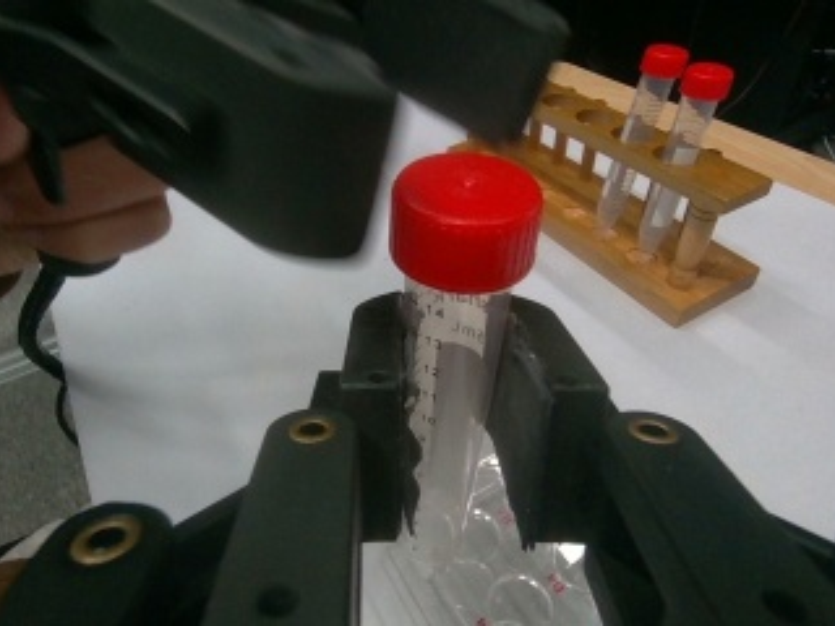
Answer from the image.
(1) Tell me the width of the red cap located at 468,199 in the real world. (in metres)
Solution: 0.016
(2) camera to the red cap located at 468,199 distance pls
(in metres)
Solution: 0.063
